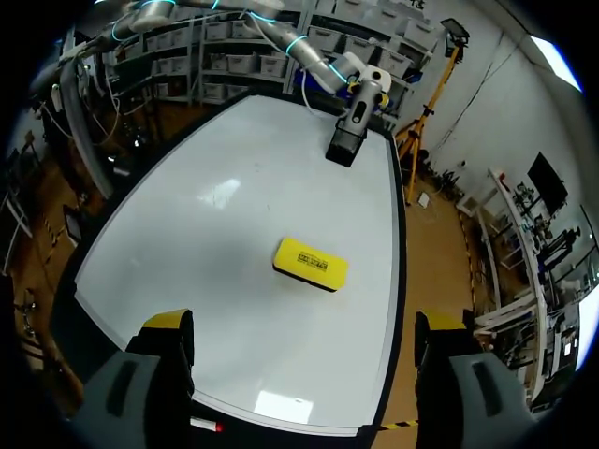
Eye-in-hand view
the yellow eraser estimated length = 4 inches.
